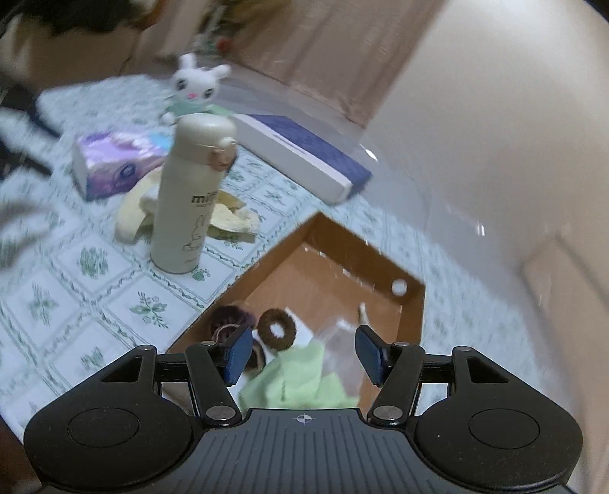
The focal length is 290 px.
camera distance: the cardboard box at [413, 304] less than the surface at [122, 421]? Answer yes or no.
no
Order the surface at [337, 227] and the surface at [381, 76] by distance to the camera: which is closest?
surface at [337, 227]
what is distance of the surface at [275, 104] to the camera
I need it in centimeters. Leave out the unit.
118.2
